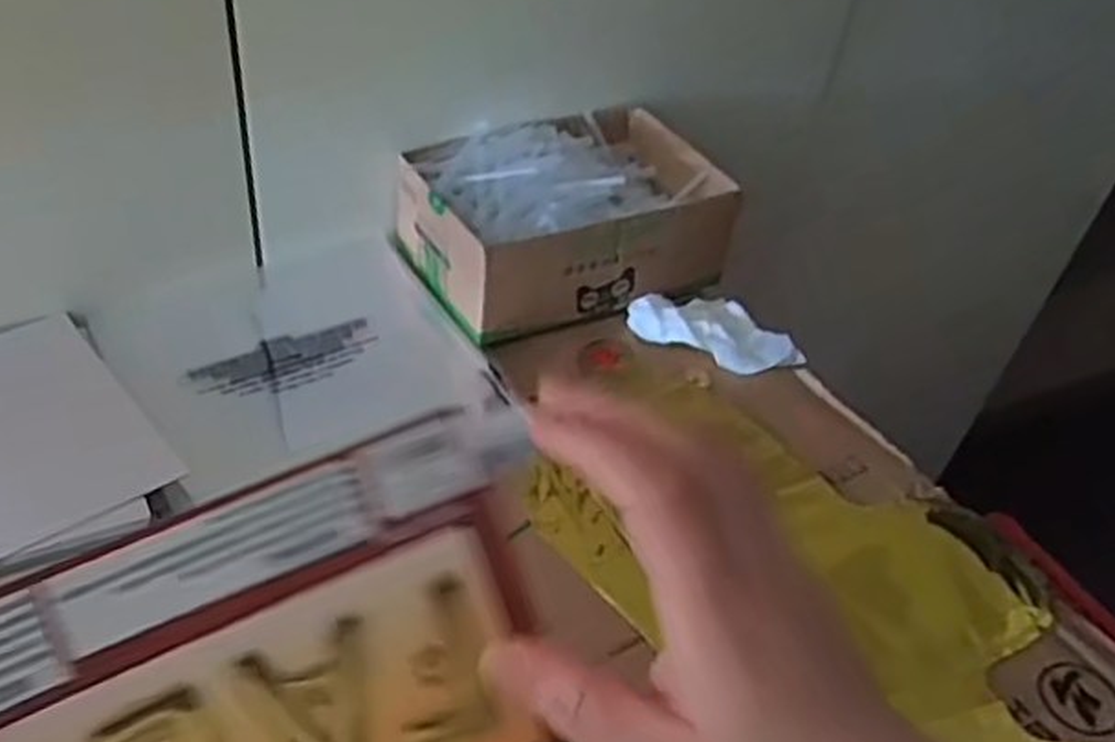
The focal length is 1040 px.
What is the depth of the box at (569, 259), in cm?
66.3
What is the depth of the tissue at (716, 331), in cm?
63.3
